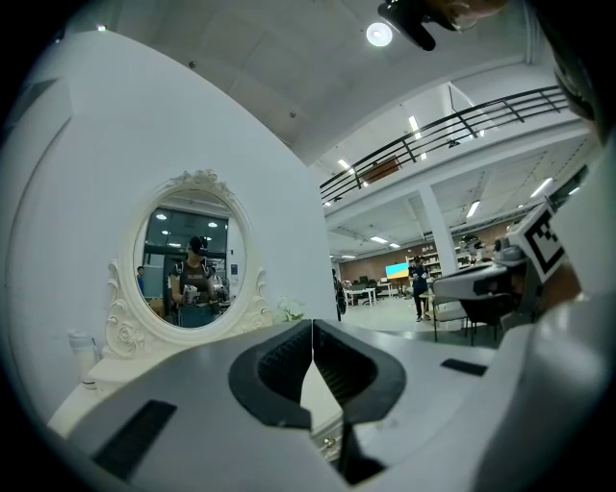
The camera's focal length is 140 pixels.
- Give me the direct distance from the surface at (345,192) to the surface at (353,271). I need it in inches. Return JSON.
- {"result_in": 112.9}
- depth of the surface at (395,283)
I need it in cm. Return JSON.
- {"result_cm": 500.3}
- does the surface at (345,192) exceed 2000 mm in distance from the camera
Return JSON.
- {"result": true}
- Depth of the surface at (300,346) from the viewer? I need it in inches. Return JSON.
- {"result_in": 3.4}
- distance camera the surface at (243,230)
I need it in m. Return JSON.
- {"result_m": 0.648}
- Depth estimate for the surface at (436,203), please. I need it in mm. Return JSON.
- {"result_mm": 1877}
